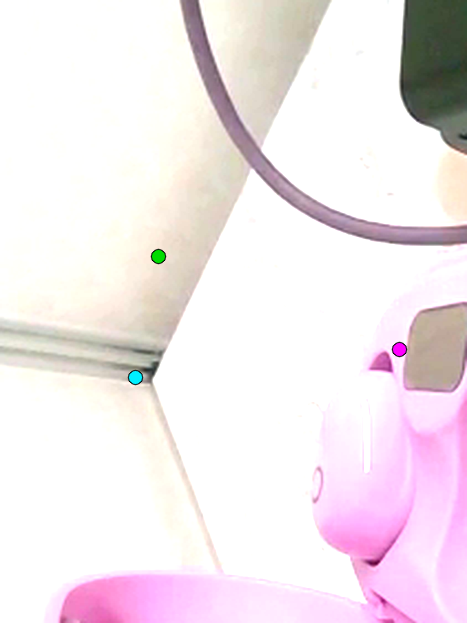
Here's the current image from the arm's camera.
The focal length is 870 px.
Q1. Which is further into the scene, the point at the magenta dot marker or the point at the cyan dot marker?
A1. The point at the cyan dot marker

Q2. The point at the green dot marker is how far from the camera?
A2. Roughly 0.927m

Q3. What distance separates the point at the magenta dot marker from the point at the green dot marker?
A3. Roughly 0.839m

